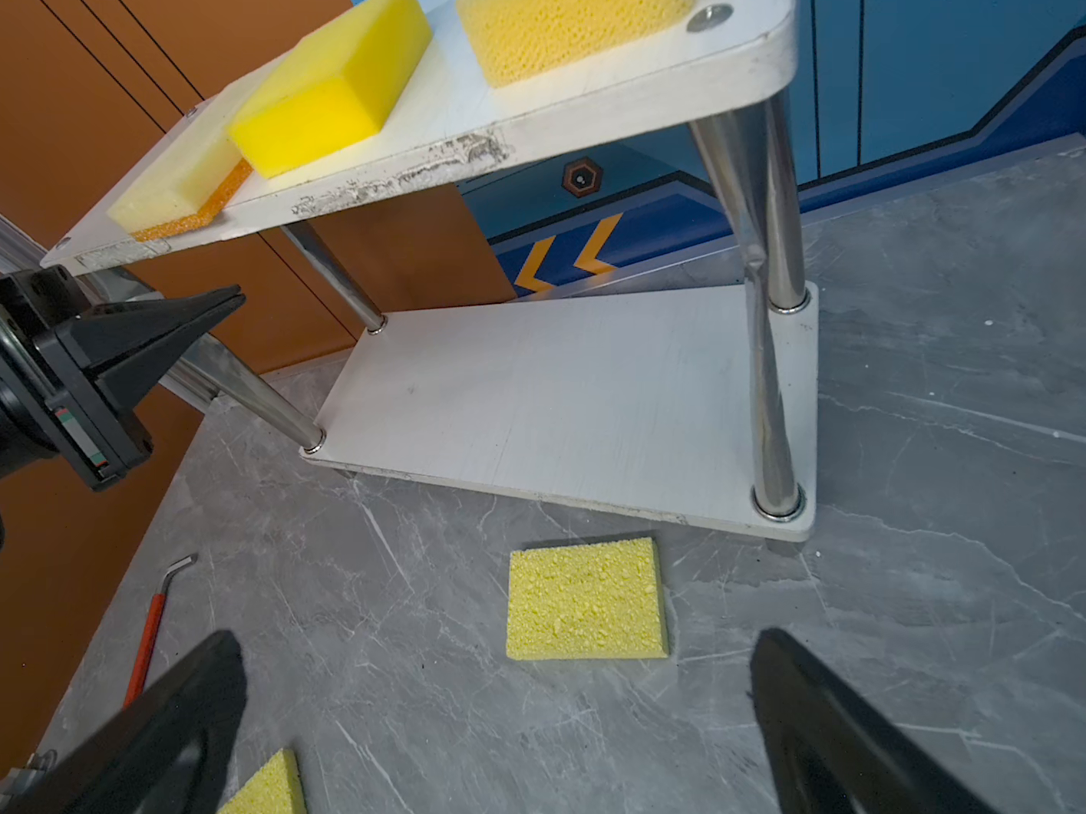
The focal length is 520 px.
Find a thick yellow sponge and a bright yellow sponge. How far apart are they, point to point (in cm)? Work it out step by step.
Thick yellow sponge: at (582, 591), depth ≈ 40.8 cm
Bright yellow sponge: at (321, 104), depth ≈ 20.2 cm
Difference in the image plane ≈ 29.5 cm
Depth difference = 40.8 − 20.2 = 20.6 cm
Distance = √(difference in the image plane² + depth difference²) = √(29.5² + 20.6²) = 36.0 cm
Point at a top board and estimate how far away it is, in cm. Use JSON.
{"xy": [459, 130], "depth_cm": 17.2}
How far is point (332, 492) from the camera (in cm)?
62.8
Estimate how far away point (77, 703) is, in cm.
61.9
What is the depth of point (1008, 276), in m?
0.412
